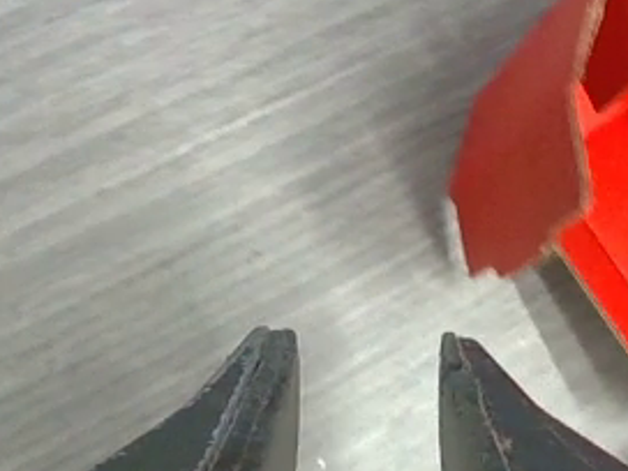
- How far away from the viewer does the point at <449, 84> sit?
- 0.230 m
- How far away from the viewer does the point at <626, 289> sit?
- 0.225 m
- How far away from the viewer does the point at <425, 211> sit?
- 0.225 m
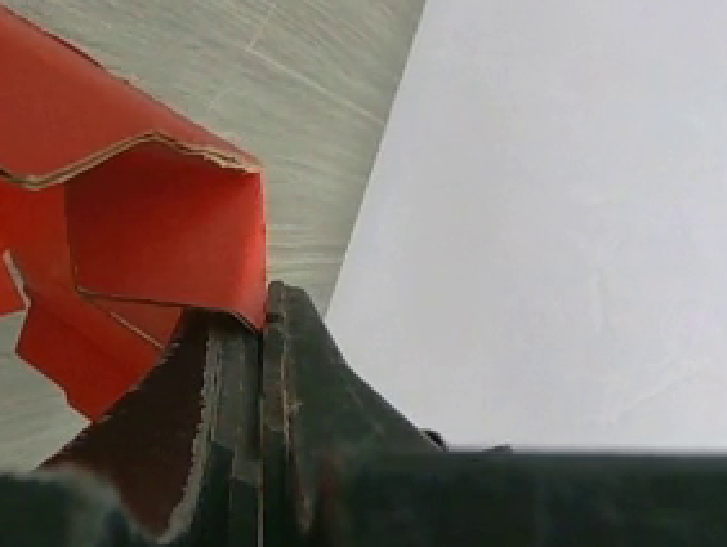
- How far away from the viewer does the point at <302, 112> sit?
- 0.484 m
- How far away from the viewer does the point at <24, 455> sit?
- 0.335 m
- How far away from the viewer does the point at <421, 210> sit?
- 0.669 m
